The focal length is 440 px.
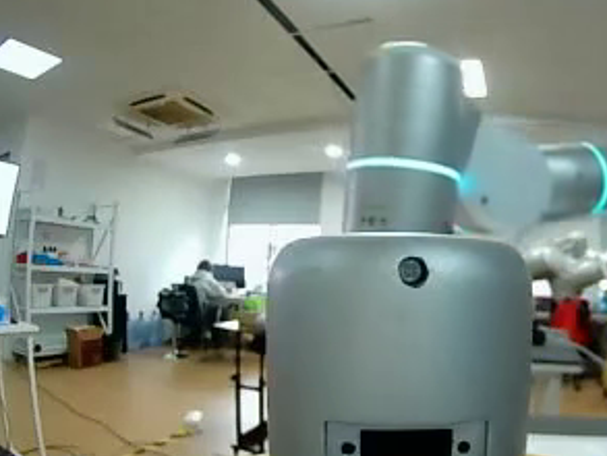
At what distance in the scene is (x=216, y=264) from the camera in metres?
6.030

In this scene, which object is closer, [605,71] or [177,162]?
[605,71]

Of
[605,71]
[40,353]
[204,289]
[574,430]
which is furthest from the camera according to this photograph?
[204,289]

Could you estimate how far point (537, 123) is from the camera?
358.6cm

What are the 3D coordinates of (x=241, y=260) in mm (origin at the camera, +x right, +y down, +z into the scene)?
(-847, 420, 5906)

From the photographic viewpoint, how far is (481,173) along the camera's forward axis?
386mm

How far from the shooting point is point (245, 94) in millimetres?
3851

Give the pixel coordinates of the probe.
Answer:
(398, 419)

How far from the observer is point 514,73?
2925 millimetres

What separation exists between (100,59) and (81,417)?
2637 millimetres

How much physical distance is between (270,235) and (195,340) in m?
1.663

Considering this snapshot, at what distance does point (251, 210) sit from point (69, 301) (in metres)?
2.722

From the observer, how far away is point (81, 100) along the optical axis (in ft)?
12.696

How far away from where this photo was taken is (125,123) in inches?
178.17

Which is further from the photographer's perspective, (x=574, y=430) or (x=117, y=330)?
(x=117, y=330)

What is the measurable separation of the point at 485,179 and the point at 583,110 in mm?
3755

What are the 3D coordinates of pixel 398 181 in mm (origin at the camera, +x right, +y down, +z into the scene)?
(75, -38, 344)

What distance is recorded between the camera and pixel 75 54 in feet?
9.836
